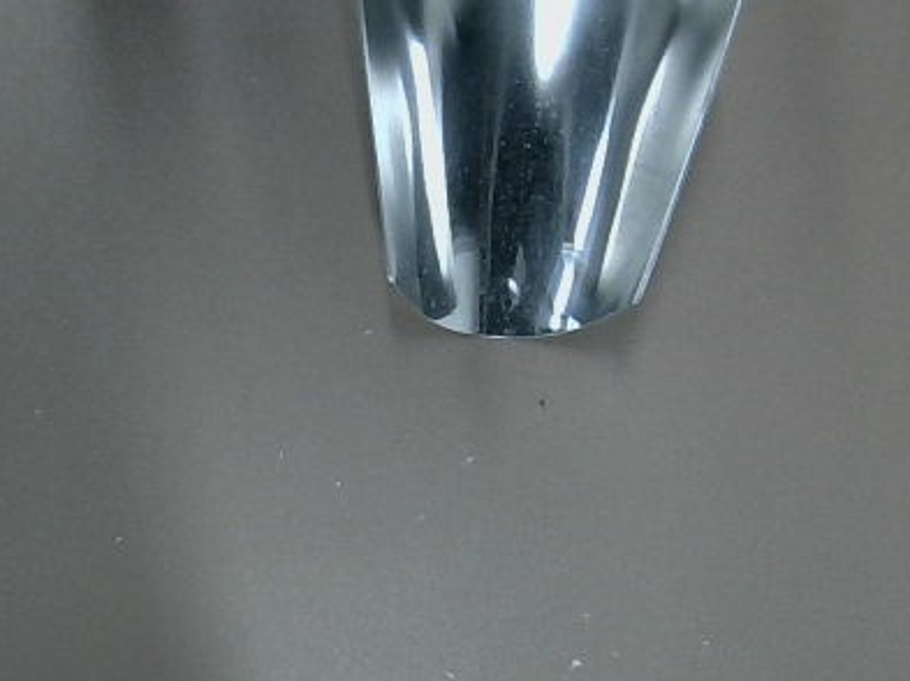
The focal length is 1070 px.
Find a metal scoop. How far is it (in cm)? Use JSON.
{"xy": [545, 59], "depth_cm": 27.8}
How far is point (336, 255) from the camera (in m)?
0.31
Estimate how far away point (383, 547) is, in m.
0.32
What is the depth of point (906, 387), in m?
0.31
